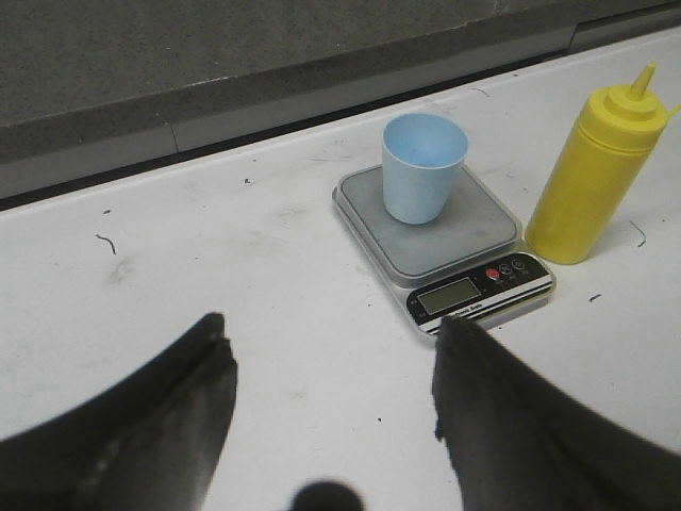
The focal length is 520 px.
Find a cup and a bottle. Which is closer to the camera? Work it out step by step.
Cup: at (424, 144), depth ≈ 47.9 cm
Bottle: at (620, 122), depth ≈ 40.1 cm
Comparison: 40.1 < 47.9
Answer: bottle
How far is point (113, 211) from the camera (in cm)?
54.3
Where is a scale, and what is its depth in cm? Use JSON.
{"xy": [466, 265], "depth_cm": 47.7}
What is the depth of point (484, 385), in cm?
9.4
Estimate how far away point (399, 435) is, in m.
0.40
